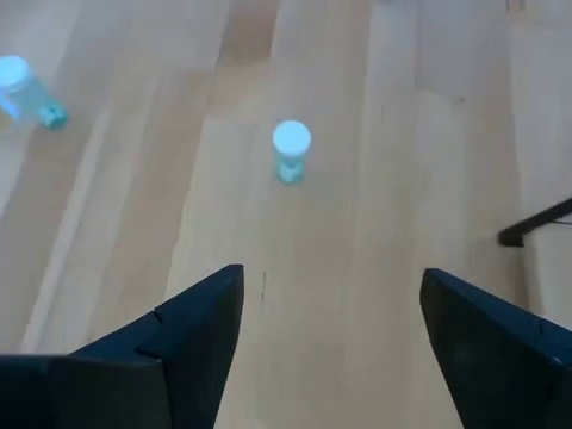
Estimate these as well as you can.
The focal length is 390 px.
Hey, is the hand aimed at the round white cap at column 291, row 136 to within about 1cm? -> No.
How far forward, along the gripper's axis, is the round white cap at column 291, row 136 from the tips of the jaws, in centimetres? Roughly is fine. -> 18cm.
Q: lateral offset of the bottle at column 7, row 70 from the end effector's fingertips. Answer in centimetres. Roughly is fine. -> Left by 22cm.
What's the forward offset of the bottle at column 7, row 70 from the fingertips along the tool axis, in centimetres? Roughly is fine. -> 20cm.
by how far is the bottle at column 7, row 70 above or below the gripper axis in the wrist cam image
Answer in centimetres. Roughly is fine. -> Up by 6cm.
